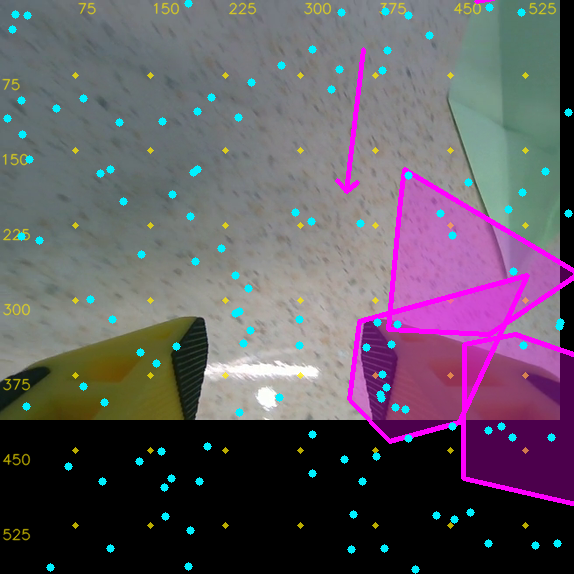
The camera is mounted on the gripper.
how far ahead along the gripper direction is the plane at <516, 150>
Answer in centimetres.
That'd be 15.4 cm.
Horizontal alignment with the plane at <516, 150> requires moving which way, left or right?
Looks like right.
